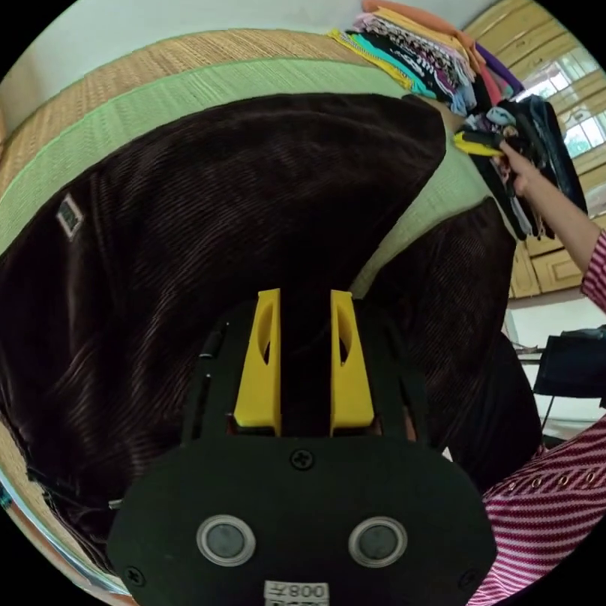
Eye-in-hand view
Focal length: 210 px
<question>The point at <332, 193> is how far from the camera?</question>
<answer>Approximately 20.8cm.</answer>
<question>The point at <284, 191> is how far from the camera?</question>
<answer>Approximately 19.2cm.</answer>
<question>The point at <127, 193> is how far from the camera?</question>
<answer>Approximately 13.8cm.</answer>
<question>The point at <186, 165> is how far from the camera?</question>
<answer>Approximately 16.1cm.</answer>
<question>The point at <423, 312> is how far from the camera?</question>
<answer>Approximately 22.0cm.</answer>
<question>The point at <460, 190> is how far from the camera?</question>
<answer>Approximately 33.3cm.</answer>
